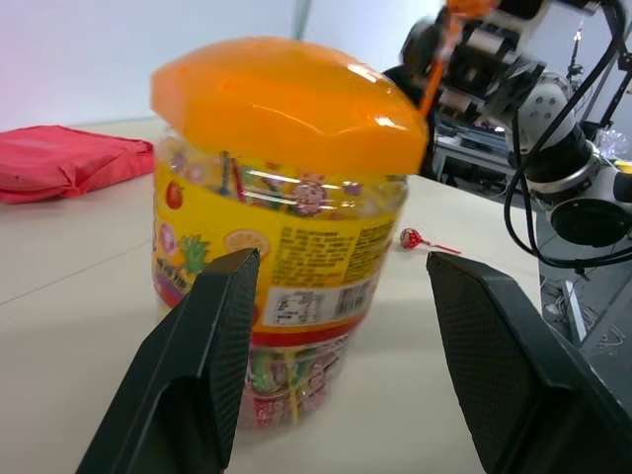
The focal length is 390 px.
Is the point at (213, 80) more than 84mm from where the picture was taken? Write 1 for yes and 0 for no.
1
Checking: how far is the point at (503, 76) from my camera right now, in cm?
The camera is 25.6cm from the point at (503, 76).
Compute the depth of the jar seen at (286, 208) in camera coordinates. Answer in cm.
Roughly 15.4cm.
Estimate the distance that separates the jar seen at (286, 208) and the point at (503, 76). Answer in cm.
~19.6cm
